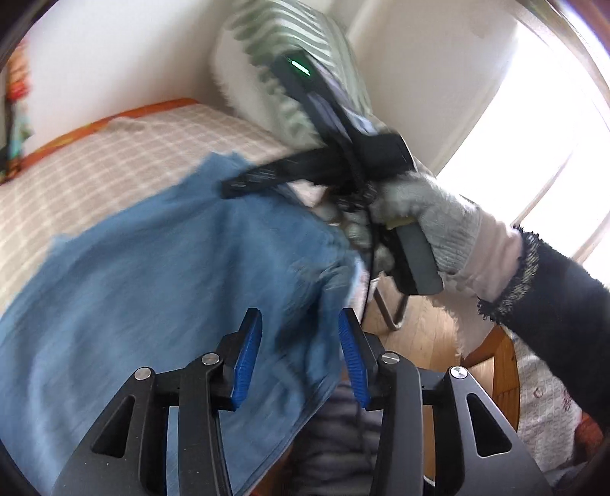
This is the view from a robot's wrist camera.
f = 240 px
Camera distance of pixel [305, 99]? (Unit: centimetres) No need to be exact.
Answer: Maybe 13 centimetres.
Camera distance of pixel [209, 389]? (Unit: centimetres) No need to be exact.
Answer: Maybe 6 centimetres.
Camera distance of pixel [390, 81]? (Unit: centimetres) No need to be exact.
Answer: Maybe 90 centimetres.
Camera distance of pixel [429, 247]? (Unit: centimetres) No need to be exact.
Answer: Maybe 16 centimetres.
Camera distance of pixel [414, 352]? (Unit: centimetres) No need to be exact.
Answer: Maybe 78 centimetres.
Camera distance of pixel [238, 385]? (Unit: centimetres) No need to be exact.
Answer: Maybe 7 centimetres.
